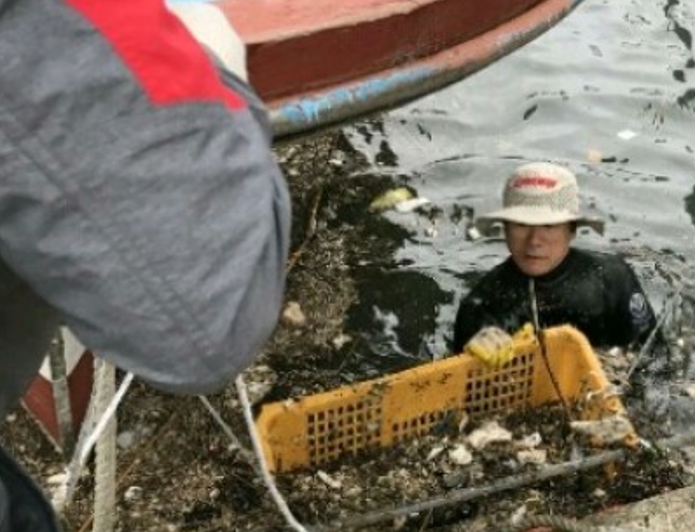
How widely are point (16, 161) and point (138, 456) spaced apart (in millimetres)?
2720

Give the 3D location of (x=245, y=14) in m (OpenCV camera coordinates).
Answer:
(-0.25, -0.63, 2.73)

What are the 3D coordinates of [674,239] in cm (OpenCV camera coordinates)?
(157, -12, 512)

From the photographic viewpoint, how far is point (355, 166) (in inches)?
224

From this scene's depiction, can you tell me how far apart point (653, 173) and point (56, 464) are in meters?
3.31

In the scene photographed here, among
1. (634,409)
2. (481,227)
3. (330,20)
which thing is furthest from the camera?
(481,227)

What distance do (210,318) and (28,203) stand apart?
186mm

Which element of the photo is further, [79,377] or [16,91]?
[79,377]

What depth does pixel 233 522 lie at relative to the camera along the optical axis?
3271 millimetres

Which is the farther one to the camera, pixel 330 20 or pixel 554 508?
pixel 554 508

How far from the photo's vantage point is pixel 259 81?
106 inches

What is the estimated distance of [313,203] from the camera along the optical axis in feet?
17.6

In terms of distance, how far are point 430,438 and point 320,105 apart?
4.19 feet

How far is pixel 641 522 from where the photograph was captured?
10.1 feet

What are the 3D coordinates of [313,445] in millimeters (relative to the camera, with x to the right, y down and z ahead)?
(-95, 538, 3421)

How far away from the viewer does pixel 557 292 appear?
420 cm

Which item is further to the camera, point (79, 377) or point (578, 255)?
point (578, 255)

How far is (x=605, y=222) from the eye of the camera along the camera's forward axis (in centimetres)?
515

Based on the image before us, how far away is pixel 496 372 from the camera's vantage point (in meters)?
3.56

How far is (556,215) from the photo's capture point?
12.8 feet

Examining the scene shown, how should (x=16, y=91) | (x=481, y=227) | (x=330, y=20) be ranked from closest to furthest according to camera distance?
(x=16, y=91) < (x=330, y=20) < (x=481, y=227)

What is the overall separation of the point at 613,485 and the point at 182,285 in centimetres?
267

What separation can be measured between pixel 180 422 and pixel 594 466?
132cm
